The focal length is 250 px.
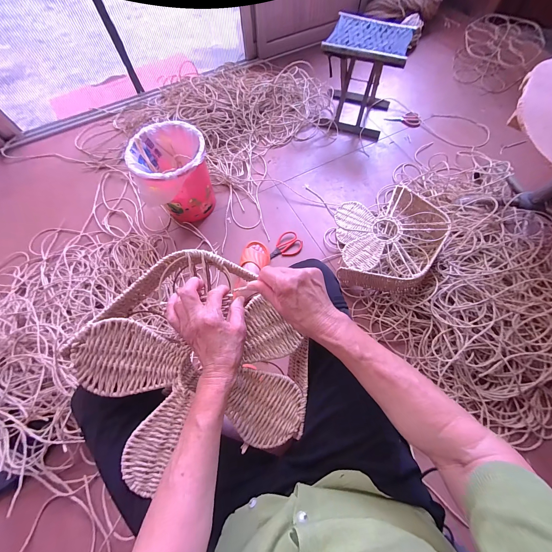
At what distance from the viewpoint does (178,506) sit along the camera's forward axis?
0.865ft

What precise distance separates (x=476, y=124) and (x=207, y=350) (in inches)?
58.23

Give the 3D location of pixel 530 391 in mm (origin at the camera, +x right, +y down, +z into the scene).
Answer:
(698, 318, 675)

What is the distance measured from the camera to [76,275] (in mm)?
865

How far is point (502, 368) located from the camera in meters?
0.69

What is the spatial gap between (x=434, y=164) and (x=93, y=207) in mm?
1352

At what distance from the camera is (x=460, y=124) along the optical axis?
3.714ft

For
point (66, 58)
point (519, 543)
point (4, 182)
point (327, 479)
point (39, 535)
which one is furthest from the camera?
point (66, 58)

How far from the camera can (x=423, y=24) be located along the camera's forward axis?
49.59 inches

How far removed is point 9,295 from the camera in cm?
84.2

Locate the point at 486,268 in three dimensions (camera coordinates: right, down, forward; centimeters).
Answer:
(62.5, -2.1, 73.5)

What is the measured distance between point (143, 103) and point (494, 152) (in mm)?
1604

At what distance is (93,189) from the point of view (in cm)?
106.9

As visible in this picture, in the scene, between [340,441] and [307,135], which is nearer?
[340,441]

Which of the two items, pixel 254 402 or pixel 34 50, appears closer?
pixel 254 402

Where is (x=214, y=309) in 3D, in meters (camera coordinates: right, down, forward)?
(-0.084, 0.047, 0.347)

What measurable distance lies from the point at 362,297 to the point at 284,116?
2.934ft

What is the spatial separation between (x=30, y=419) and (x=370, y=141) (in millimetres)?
1503

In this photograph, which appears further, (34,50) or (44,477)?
(34,50)

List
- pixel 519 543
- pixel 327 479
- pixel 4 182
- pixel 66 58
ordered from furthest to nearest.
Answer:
pixel 66 58 > pixel 4 182 > pixel 327 479 > pixel 519 543

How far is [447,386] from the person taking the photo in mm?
715

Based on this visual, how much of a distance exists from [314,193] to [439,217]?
1.514 feet

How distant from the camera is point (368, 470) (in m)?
0.34
